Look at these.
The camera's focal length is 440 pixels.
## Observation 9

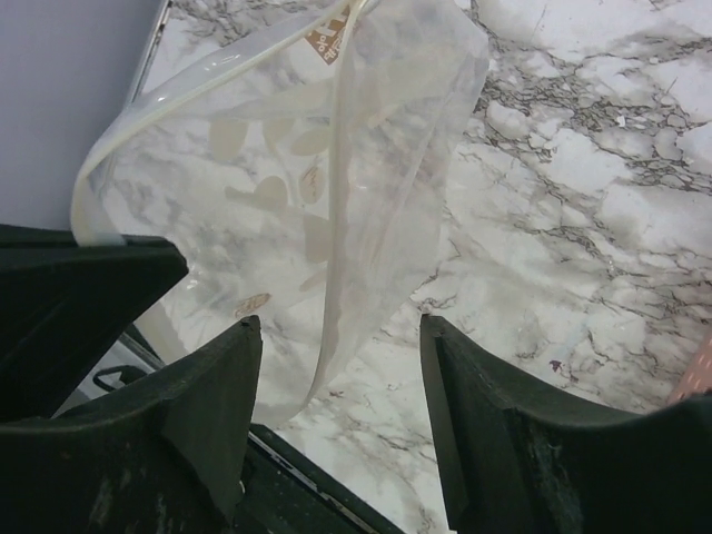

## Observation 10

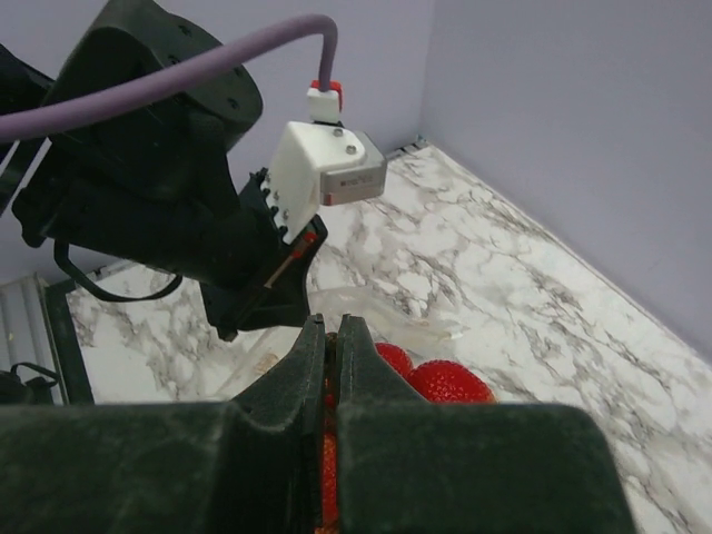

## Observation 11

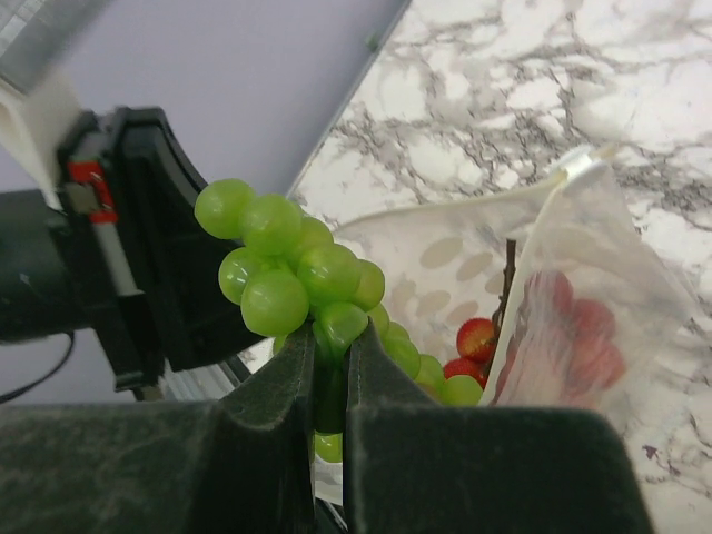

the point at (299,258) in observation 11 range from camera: 13 cm
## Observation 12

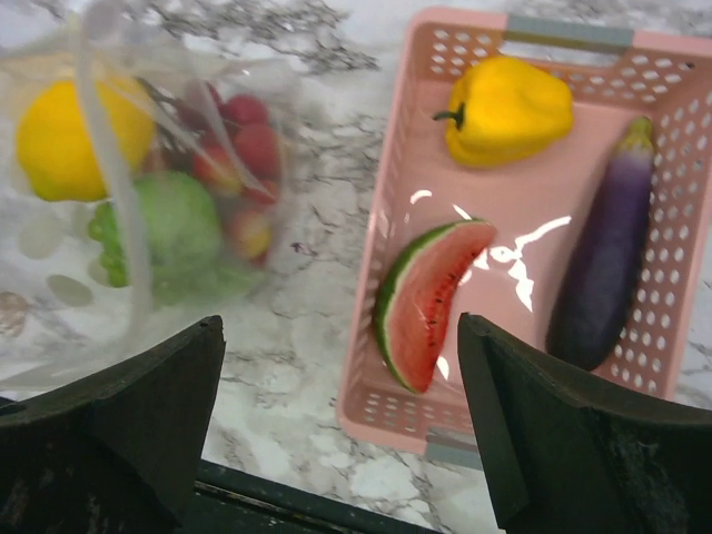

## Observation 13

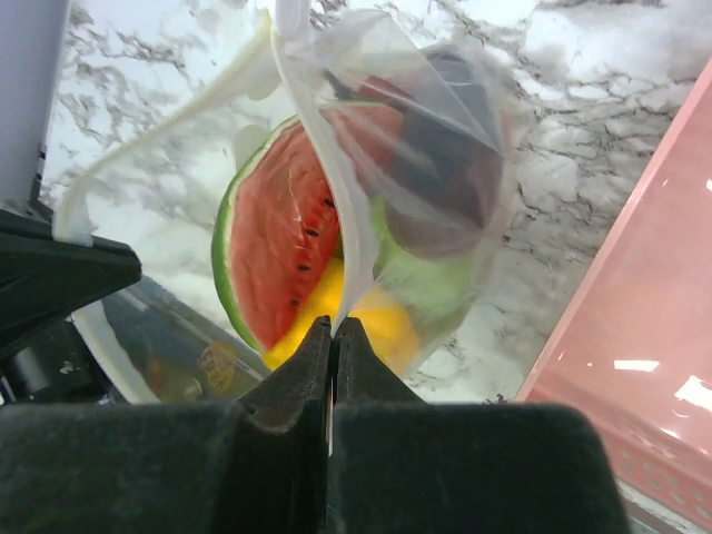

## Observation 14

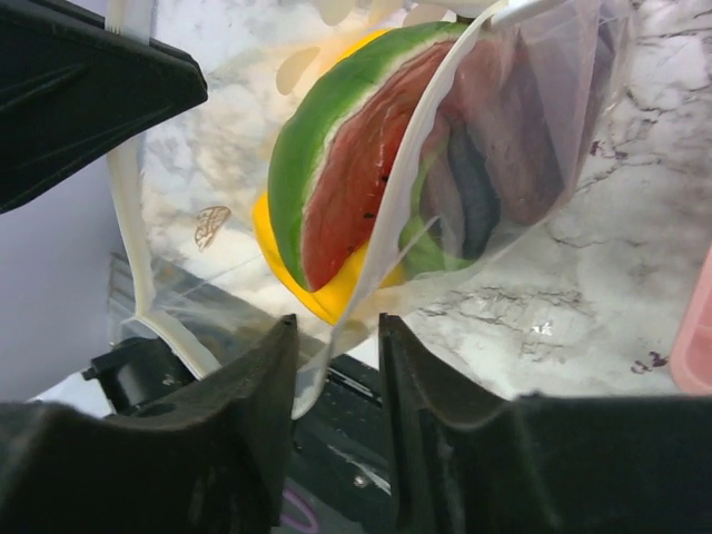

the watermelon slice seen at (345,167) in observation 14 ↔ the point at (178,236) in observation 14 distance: 43 cm
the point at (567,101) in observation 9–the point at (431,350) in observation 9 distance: 30 cm
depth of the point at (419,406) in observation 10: 3 cm
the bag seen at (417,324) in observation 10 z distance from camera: 62 cm
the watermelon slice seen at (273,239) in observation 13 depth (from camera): 19 cm
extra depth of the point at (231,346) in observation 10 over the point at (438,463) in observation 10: 57 cm
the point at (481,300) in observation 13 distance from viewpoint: 34 cm
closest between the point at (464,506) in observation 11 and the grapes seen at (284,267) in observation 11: the point at (464,506) in observation 11
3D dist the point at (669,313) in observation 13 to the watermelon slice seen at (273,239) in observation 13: 26 cm
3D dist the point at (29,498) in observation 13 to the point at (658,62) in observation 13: 35 cm
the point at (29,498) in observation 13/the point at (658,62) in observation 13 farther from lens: the point at (658,62) in observation 13
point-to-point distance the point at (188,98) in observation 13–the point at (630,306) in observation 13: 42 cm
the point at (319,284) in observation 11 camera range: 13 cm
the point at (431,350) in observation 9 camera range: 13 cm
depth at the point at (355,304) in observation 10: 64 cm
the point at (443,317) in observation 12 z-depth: 35 cm
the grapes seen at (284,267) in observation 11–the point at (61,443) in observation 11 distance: 10 cm
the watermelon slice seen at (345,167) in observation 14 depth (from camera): 17 cm
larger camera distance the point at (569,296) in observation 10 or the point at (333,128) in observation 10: the point at (569,296) in observation 10
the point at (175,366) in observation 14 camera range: 39 cm
